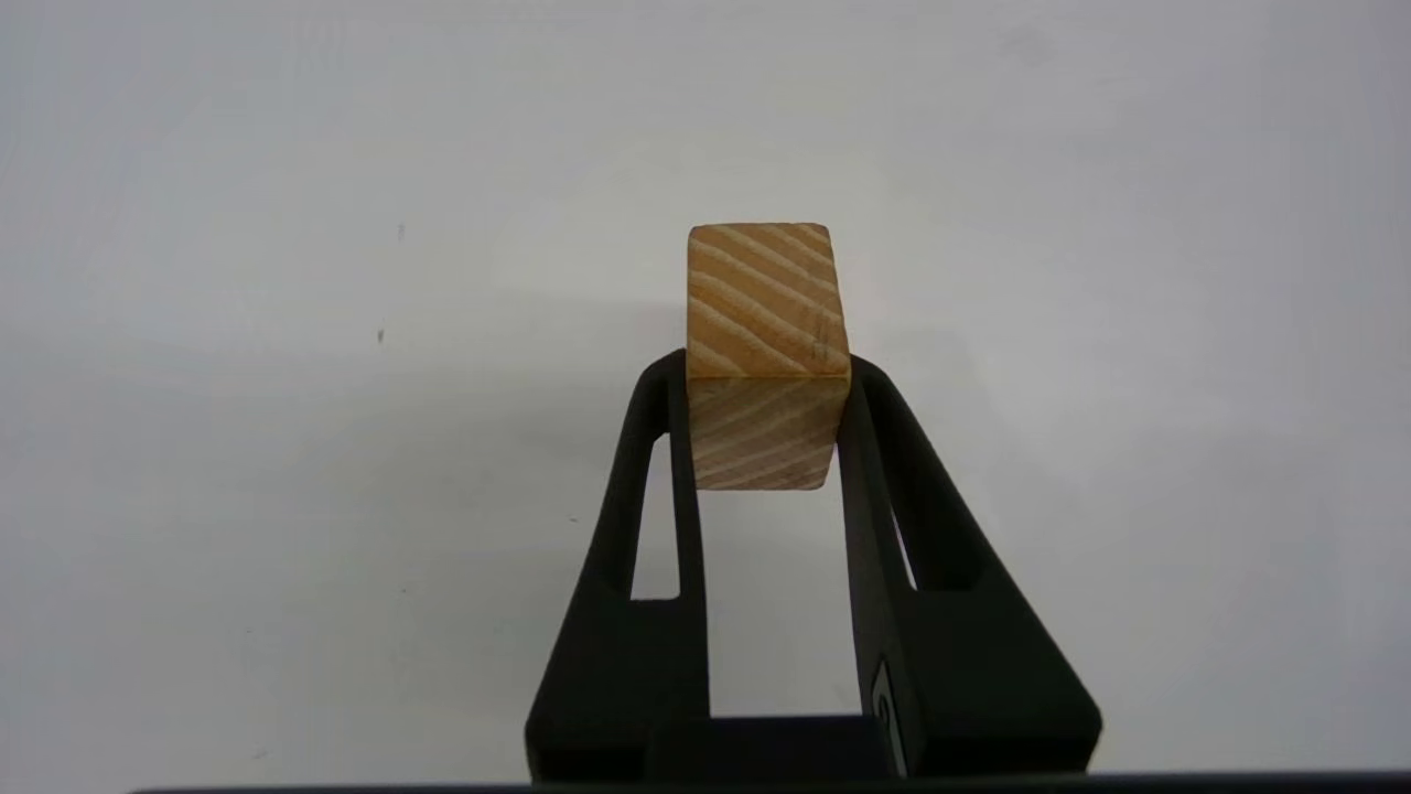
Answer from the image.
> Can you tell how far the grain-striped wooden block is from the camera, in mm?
119
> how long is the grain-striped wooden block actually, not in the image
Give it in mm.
50
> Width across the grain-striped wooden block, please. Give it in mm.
27
